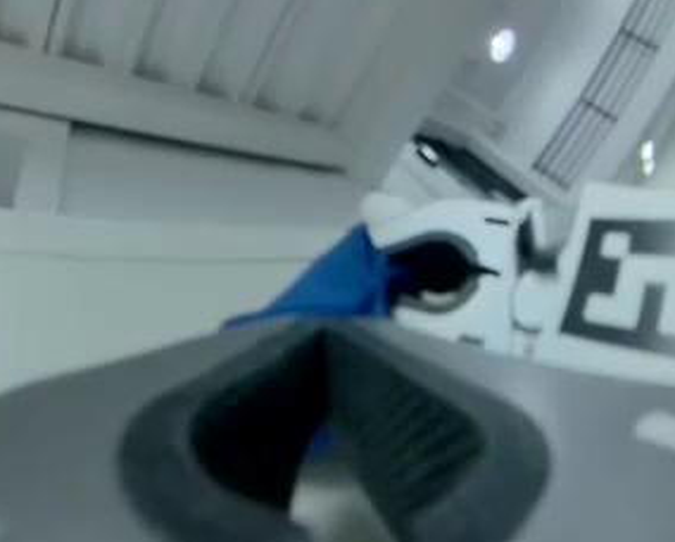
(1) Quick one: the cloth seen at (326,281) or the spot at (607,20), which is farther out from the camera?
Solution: the spot at (607,20)
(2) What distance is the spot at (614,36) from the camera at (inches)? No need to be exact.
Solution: roughly 183 inches
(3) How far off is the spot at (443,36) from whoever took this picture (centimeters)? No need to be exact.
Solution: roughly 118 centimeters
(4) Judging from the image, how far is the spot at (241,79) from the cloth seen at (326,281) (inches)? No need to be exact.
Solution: roughly 51 inches
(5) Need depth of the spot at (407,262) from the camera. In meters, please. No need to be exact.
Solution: roughly 0.21 meters
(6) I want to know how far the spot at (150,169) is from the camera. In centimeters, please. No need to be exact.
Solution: roughly 93 centimeters
